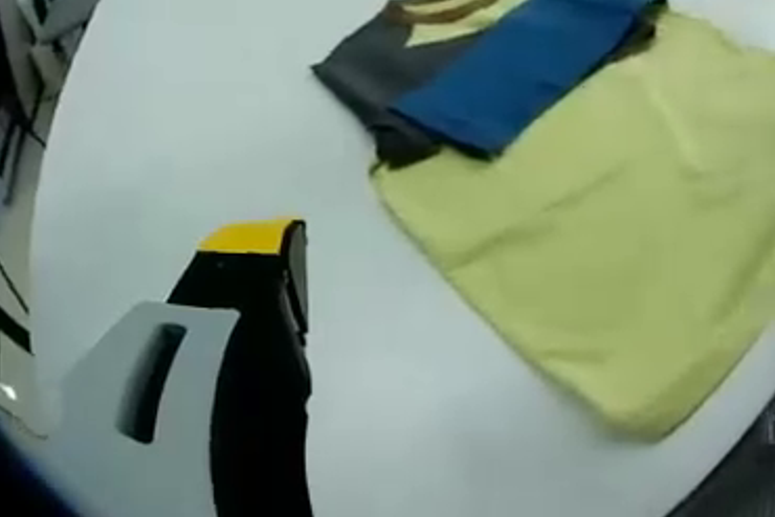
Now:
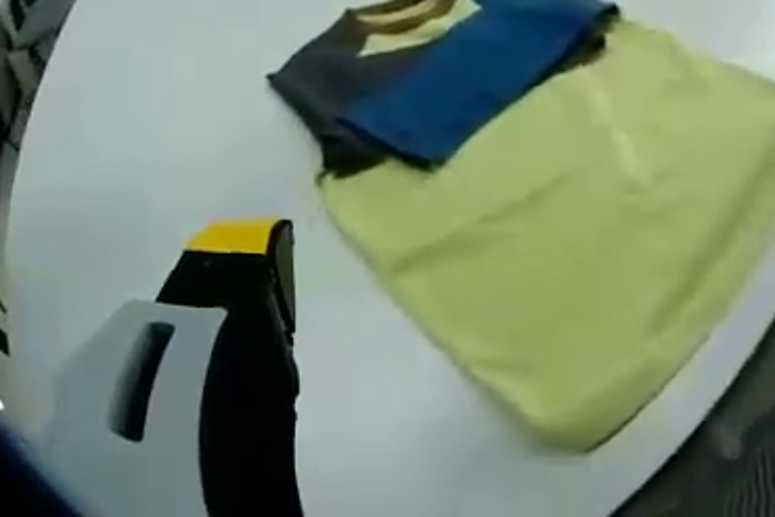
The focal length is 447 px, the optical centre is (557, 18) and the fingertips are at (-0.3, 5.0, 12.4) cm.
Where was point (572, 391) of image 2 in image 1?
[640, 381]
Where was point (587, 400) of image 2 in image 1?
[656, 390]
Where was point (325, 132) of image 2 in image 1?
[377, 122]
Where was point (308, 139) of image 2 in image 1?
[359, 129]
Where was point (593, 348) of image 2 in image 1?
[660, 337]
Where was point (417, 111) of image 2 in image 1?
[471, 101]
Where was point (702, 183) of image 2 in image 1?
[757, 170]
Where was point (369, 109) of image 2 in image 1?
[421, 99]
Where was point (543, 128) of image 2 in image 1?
[600, 117]
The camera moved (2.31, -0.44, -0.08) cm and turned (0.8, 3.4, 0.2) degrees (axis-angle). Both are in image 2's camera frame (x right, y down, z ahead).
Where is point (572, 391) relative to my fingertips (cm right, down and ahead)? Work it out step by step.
In image 1: (640, 381)
Lens distortion: too large to triangulate
Depth by eye: about 15.5 cm
Right of the camera: about 0.7 cm
Down from the camera: about 17.6 cm
From the fingertips = (right, down, depth) - fingertips = (0.7, 17.6, 15.5) - (-0.3, 5.0, 12.4) = (1.0, 12.6, 3.1) cm
Is that point where the fingertips would close? no
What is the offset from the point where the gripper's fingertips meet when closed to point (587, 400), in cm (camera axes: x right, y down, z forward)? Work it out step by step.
In image 1: (656, 390)
Lens distortion: too large to triangulate
Depth by eye: about 15.1 cm
Right of the camera: about 1.4 cm
Down from the camera: about 17.9 cm
From the fingertips = (right, down, depth) - fingertips = (1.4, 17.9, 15.1) - (-0.3, 5.0, 12.4) = (1.7, 12.9, 2.7) cm
Is that point where the fingertips would close? no
